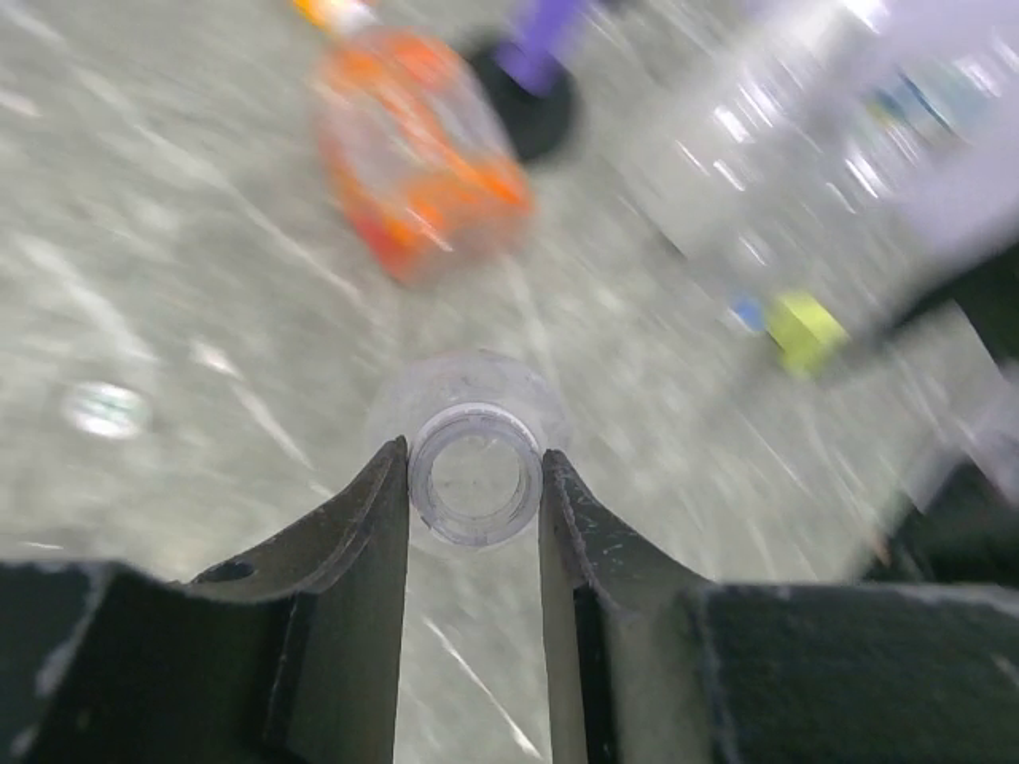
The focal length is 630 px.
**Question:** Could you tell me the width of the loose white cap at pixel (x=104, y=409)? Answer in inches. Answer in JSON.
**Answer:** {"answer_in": 1}

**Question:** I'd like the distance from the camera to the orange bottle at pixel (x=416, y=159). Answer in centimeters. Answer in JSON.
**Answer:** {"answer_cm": 37}

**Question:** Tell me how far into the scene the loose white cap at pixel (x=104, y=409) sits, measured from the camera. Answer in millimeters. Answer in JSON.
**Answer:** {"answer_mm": 347}

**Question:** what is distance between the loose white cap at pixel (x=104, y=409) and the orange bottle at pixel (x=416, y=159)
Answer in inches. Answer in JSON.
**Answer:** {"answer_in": 9}

